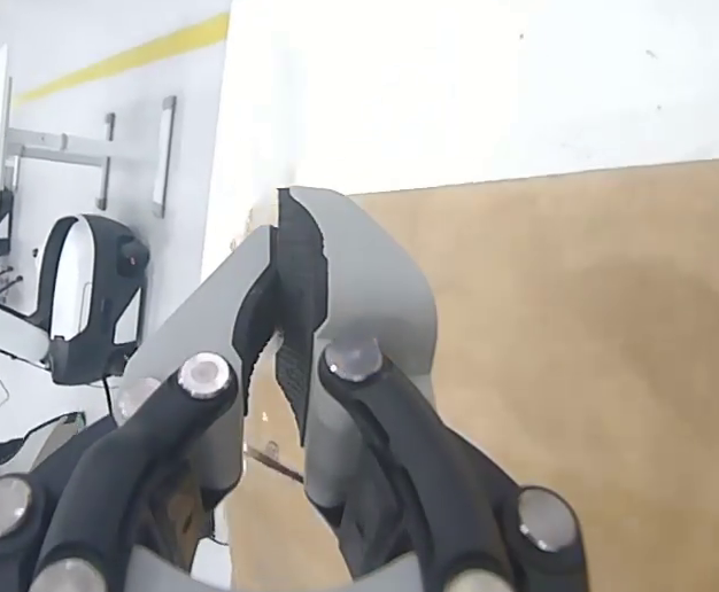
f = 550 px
Determine whether the spot at <183, 143> or the spot at <56, 499> is closer to the camera.
the spot at <56, 499>
What's the distance to the spot at <472, 485> from the camera position?
7.5cm
From this vantage point, how far off is the spot at <422, 531>?
7.1cm
